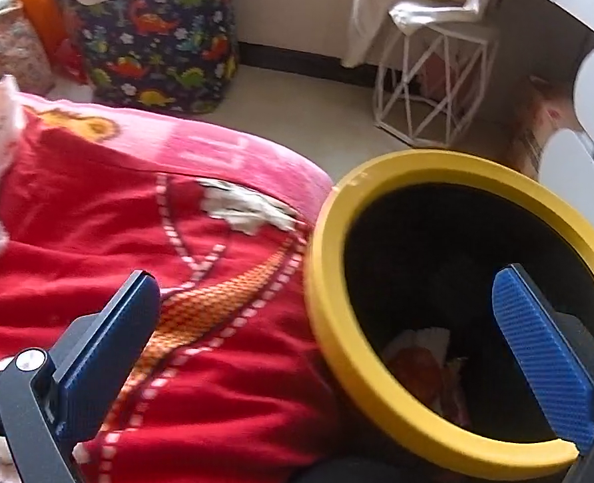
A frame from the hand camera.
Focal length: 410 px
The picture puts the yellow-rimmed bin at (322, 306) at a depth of 216mm.
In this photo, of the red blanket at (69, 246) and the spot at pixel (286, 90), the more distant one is the spot at pixel (286, 90).
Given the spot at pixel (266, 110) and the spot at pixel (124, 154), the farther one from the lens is the spot at pixel (266, 110).
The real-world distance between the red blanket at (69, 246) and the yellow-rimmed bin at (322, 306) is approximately 181mm.
